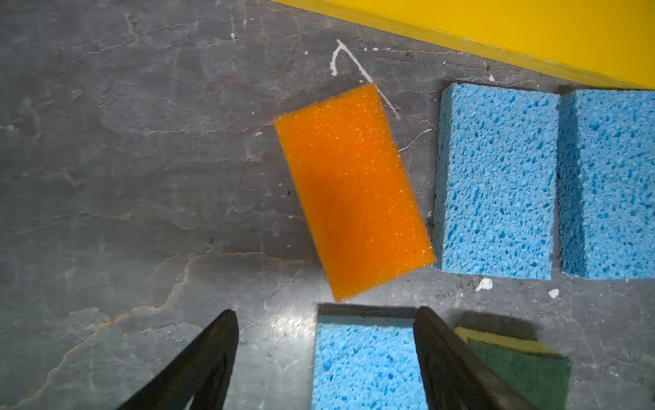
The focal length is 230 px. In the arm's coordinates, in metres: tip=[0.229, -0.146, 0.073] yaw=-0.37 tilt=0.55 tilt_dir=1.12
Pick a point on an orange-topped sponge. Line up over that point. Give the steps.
Orange-topped sponge: at (354, 191)
Going straight down, the gripper lands at: (319, 282)
Error right in the image ~ 0.020 m
Error up in the image ~ 0.056 m
Image right, in the arm's axes = (cos(yaw), sin(yaw)) = (cos(-0.37), sin(-0.37)) = (0.932, -0.362)
Image up, in the arm's axes = (-sin(yaw), cos(yaw)) = (0.362, 0.932)
Move = error right * image right + error up * image up = 0.020 * (0.932, -0.362) + 0.056 * (0.362, 0.932) = (0.039, 0.045) m
Target = tip + move = (0.229, -0.146) + (0.039, 0.045) = (0.268, -0.101) m
Length of the move = sqrt(0.039**2 + 0.045**2) = 0.060 m
Lined up already (within 0.02 m)? 0.060 >= 0.02, so no
